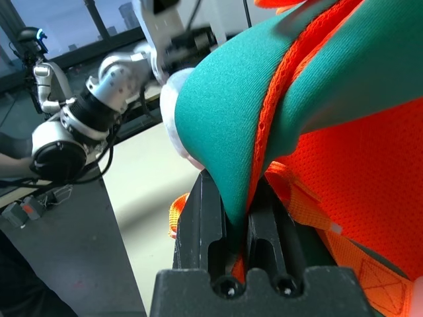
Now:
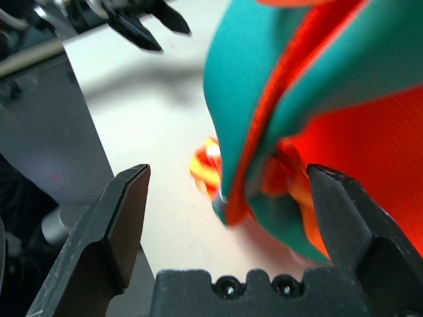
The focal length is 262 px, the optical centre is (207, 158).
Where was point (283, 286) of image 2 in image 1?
on the gripper
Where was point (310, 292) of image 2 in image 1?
on the gripper
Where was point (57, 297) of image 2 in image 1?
on the gripper
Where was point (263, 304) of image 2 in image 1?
on the gripper
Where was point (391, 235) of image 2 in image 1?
on the gripper
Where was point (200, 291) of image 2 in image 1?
on the gripper
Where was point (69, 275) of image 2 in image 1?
on the gripper
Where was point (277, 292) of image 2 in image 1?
on the gripper
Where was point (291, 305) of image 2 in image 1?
on the gripper
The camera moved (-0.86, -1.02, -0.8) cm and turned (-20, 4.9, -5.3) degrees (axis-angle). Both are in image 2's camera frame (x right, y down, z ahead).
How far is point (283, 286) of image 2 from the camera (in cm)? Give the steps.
In image 1: it moves with the camera, so can't triangulate
Estimated depth ≈ 6.2 cm
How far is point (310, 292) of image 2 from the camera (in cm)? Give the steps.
In image 1: it moves with the camera, so can't triangulate
Estimated depth ≈ 5.8 cm
